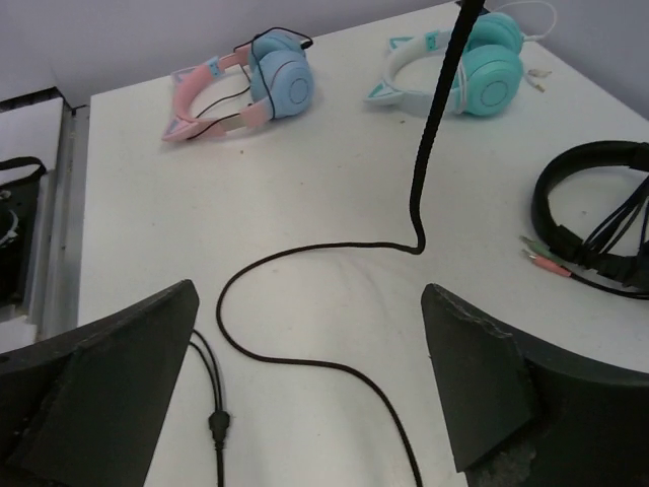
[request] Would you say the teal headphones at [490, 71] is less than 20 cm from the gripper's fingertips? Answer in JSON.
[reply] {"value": false}
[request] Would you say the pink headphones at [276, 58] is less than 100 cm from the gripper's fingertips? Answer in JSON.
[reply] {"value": true}
